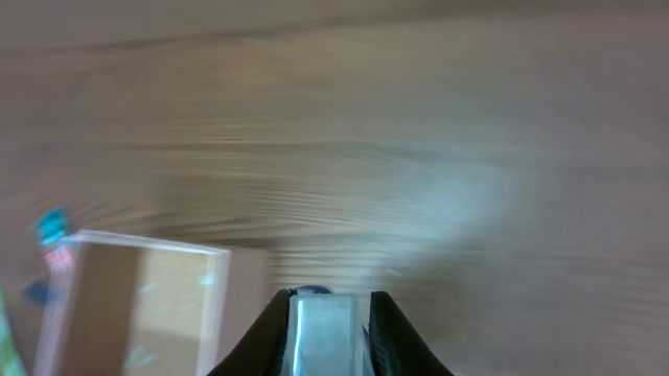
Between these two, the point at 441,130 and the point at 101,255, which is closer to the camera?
the point at 441,130

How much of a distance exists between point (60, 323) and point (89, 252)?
7.4 centimetres

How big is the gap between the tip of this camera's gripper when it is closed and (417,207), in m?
0.279

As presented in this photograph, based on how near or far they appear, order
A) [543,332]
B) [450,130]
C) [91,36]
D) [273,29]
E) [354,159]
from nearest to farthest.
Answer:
[543,332], [450,130], [354,159], [273,29], [91,36]

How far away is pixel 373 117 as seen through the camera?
39.0 centimetres

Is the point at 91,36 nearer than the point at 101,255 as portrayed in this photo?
No

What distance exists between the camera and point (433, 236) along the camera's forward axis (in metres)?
0.349

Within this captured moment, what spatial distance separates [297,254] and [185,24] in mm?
368

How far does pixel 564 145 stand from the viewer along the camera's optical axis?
12.91 inches

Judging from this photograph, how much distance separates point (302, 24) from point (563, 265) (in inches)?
15.55

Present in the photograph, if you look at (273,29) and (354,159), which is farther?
(273,29)

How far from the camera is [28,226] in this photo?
0.521 m

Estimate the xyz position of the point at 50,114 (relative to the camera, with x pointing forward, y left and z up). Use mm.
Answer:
(551, 461, 119)

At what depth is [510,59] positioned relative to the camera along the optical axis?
0.357 m

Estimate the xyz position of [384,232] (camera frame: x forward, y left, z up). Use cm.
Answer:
(36.4, -5.6, -4.9)

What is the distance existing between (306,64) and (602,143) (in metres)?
0.329

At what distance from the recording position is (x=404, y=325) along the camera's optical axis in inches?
2.83

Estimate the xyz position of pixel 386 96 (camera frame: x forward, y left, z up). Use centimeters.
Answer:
(38.9, -6.3, 10.3)

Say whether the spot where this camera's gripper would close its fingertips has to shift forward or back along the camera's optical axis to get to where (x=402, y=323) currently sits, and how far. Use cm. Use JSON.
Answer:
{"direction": "back", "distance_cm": 2.2}

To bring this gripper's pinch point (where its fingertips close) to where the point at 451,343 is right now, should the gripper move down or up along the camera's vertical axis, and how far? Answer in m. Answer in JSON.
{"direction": "down", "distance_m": 0.117}

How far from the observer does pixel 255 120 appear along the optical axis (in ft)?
1.427

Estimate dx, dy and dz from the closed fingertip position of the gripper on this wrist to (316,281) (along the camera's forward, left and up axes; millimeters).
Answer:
(281, 17, -70)

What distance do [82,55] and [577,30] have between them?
0.697m

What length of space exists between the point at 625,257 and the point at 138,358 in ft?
1.777

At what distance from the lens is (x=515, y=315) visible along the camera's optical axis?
0.316 m

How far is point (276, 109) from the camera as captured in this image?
0.429 metres

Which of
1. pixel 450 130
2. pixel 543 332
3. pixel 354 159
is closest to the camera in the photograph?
pixel 543 332
